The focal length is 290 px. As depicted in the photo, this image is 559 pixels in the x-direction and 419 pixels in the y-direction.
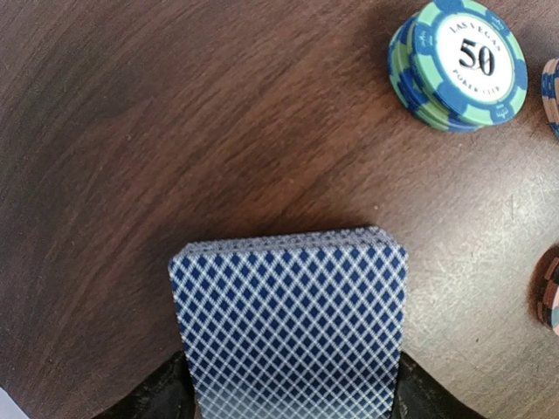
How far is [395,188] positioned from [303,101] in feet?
0.123

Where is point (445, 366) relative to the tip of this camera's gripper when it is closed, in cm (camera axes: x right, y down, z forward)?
(6.0, 0.5, 0.1)

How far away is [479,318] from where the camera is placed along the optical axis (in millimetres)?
91

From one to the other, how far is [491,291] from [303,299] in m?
0.074

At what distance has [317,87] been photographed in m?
0.081

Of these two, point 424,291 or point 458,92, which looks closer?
point 458,92

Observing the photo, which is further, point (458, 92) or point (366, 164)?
point (366, 164)

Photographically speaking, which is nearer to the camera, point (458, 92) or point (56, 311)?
point (458, 92)

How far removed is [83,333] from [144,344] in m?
0.030

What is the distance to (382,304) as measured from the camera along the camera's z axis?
2.86 inches

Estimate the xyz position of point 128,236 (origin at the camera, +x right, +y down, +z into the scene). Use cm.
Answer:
(-5.3, 0.6, 8.8)

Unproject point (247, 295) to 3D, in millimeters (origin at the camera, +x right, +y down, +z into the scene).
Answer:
(-10, 19, 72)

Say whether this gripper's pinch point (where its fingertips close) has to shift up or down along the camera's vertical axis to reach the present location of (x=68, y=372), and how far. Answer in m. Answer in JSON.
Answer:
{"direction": "down", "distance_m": 0.019}

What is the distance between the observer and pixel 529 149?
82 millimetres

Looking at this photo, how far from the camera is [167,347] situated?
0.094 meters

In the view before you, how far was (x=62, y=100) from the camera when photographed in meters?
0.081

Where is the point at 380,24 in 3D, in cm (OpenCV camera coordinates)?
(3.0, -6.2, 7.7)

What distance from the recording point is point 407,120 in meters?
0.082

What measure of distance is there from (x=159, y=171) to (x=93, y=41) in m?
0.059

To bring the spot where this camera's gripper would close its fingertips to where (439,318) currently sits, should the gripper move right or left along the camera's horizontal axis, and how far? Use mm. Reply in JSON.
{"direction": "right", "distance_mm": 53}

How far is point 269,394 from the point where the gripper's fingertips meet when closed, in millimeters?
18

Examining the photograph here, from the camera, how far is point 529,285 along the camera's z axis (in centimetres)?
8.9

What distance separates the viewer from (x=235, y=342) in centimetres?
7.4

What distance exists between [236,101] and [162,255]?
0.175 ft
